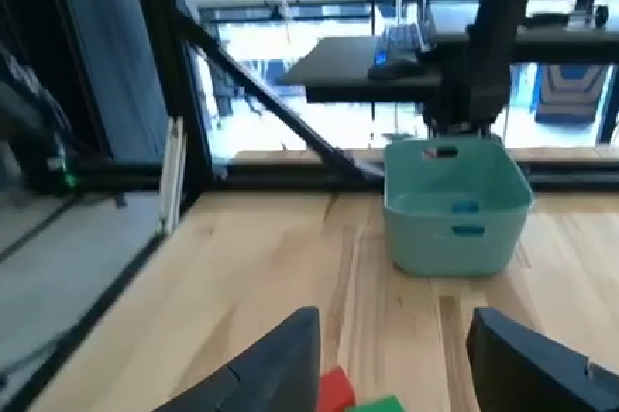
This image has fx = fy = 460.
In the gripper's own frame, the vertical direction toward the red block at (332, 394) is down.
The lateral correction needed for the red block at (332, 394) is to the left.
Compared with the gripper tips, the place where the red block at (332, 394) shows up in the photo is lower.
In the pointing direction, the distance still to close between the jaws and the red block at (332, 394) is 6.7 inches.
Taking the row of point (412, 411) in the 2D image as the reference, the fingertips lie above it.
